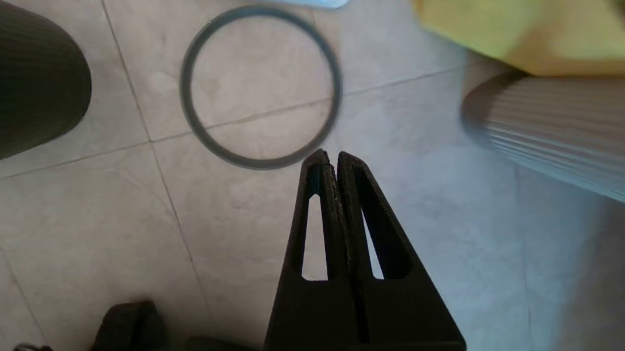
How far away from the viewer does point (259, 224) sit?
65.7 centimetres

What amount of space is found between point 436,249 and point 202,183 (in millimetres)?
442

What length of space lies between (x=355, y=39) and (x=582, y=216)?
558 millimetres

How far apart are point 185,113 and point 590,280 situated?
84.2cm

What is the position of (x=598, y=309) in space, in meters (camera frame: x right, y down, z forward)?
(0.589, 0.277, 0.768)

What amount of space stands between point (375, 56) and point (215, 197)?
14.03 inches

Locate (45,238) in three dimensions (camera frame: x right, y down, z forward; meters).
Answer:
(-0.463, 0.108, 0.628)

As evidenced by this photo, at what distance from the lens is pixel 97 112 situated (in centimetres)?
58.7

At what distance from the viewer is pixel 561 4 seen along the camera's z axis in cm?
37.2

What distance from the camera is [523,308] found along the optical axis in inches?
29.36

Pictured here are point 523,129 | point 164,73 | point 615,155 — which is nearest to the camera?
point 615,155

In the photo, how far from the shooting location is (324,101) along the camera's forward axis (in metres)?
0.62

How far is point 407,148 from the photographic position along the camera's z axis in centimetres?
64.9

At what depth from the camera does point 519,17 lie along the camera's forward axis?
45.3cm

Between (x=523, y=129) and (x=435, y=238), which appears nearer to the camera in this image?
(x=523, y=129)

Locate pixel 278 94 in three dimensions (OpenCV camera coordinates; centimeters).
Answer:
(-5.6, -13.2, 60.9)

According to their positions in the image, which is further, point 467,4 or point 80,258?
point 80,258

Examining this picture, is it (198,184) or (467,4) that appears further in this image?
(198,184)

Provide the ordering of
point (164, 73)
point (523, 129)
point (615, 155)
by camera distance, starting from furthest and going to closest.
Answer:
point (164, 73) > point (523, 129) > point (615, 155)

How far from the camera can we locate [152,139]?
60.6cm

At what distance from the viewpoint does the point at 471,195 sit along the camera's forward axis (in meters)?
0.68

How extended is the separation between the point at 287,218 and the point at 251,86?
9.22 inches

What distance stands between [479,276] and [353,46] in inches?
19.38
